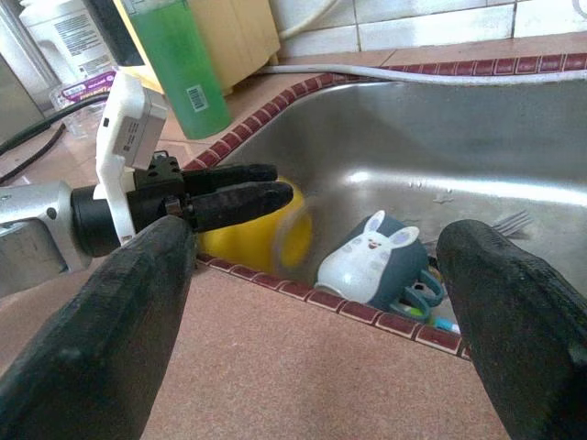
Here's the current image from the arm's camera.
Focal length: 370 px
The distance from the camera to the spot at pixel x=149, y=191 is 22.7cm.
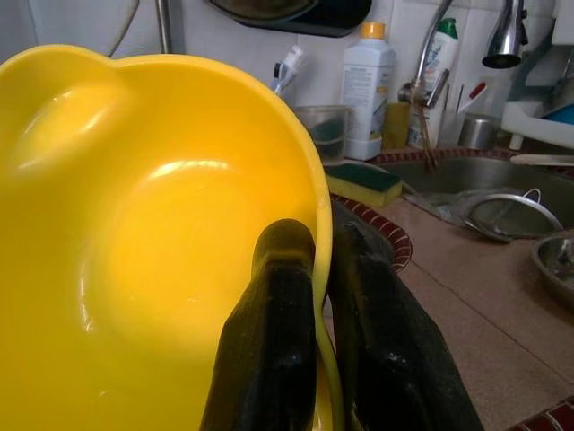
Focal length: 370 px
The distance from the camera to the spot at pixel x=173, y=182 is 14.5cm.
